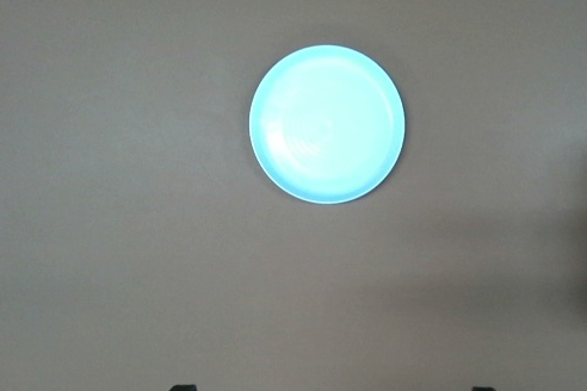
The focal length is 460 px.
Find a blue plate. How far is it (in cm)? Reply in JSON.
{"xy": [326, 109], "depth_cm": 55.7}
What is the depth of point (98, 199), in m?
0.576
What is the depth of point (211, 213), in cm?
58.0
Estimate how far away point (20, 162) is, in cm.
56.9
